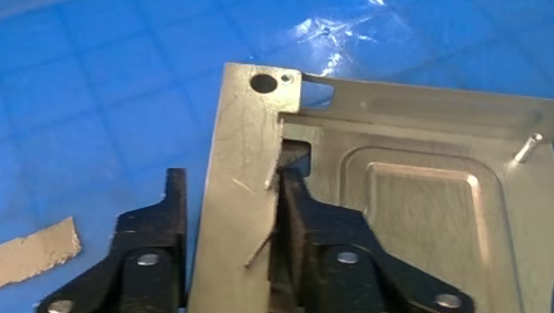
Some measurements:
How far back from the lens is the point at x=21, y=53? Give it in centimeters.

~32.5 centimeters.

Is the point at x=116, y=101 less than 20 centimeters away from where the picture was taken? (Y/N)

N.

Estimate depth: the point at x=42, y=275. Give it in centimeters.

~23.8 centimeters.

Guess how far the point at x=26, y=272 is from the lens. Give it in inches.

~9.4 inches.

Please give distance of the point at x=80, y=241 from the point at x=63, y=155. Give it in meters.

~0.054 meters.

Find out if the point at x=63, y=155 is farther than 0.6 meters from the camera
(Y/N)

N.

